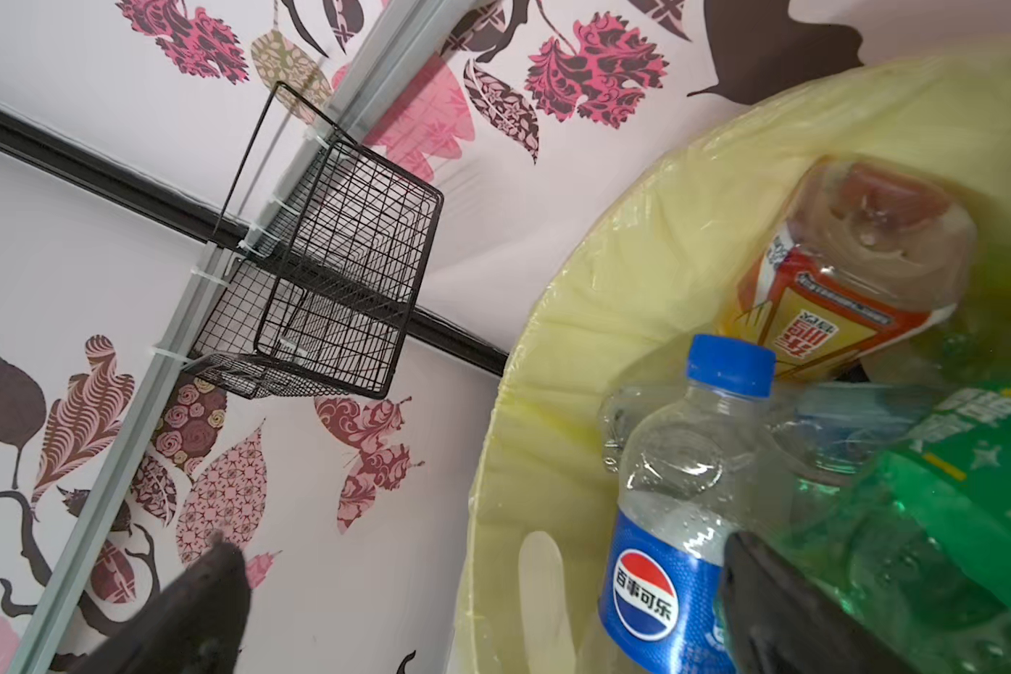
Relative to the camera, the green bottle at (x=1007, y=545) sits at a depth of 11.4 cm.
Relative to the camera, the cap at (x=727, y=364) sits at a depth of 18.6 cm.
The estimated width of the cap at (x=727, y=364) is 1.9 cm.
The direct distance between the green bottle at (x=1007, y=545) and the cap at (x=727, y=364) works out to 8.3 cm.
